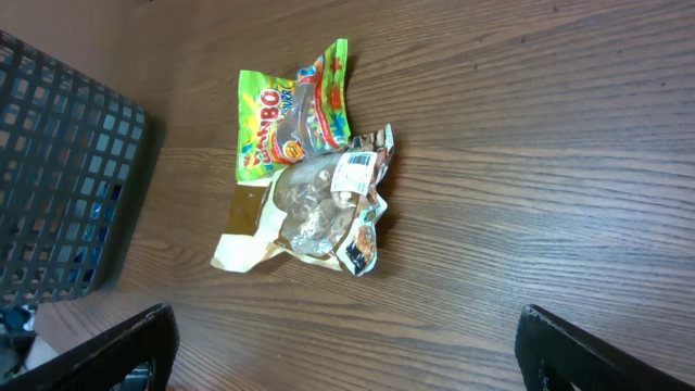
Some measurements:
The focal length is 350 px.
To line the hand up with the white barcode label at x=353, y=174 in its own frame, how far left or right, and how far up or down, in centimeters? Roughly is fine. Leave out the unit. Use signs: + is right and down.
(1, 6)
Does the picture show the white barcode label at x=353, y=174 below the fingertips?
no
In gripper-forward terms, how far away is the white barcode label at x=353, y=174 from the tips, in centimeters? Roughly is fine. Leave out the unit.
26
